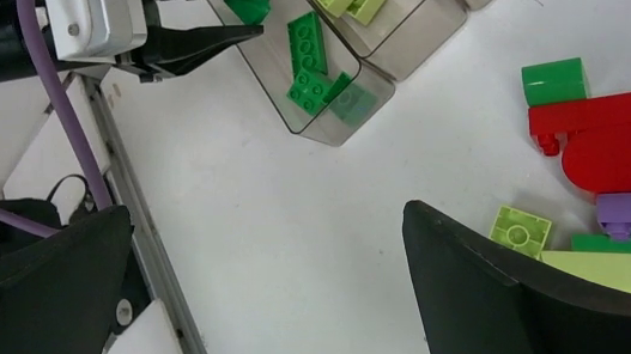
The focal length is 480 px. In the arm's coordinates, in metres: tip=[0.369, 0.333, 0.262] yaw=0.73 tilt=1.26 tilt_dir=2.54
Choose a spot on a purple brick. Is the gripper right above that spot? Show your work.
Purple brick: at (628, 214)
Spot straight below the gripper: (477, 258)
Offset right in the picture ≈ 0.091 m
Offset up in the picture ≈ 0.011 m
Picture right, in the arm's axes = (cos(yaw), sin(yaw)) = (cos(0.73), sin(0.73)) = (0.745, 0.667)
Picture up, in the arm's axes = (-sin(yaw), cos(yaw)) = (-0.667, 0.745)
Move = offset right * picture right + offset up * picture up = 0.091 * (0.745, 0.667) + 0.011 * (-0.667, 0.745) = (0.060, 0.069) m
Goal = tip + move = (0.369, 0.333) + (0.060, 0.069) = (0.429, 0.402) m
Length of the move = sqrt(0.060^2 + 0.069^2) = 0.091 m
Lined up (within 0.02 m)? 0.091 >= 0.02, so no
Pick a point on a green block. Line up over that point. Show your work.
Green block: at (550, 83)
Spot straight below the gripper: (477, 258)
Offset right in the picture ≈ 0.068 m
Offset up in the picture ≈ 0.094 m
Picture right, in the arm's axes = (cos(yaw), sin(yaw)) = (cos(0.73), sin(0.73)) = (0.745, 0.667)
Picture up, in the arm's axes = (-sin(yaw), cos(yaw)) = (-0.667, 0.745)
Move = offset right * picture right + offset up * picture up = 0.068 * (0.745, 0.667) + 0.094 * (-0.667, 0.745) = (-0.012, 0.115) m
Goal = tip + move = (0.369, 0.333) + (-0.012, 0.115) = (0.357, 0.448) m
Length of the move = sqrt((-0.012)^2 + 0.115^2) = 0.116 m
Lined up to begin with (within 0.02 m)? 0.116 >= 0.02, so no
